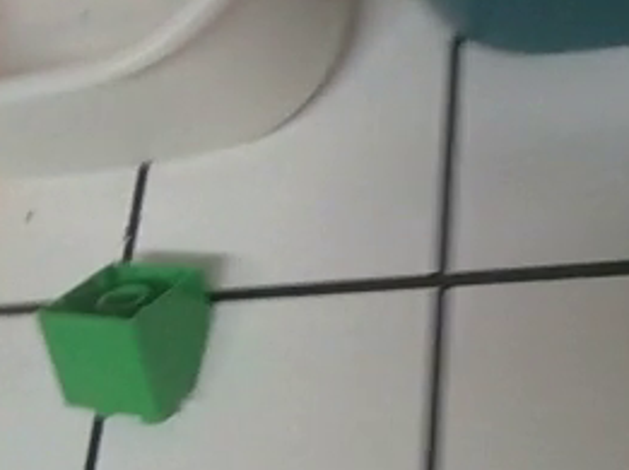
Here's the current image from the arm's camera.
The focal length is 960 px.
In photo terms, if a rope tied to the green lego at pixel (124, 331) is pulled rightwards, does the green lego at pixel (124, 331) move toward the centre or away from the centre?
toward the centre

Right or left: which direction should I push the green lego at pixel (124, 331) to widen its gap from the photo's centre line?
left

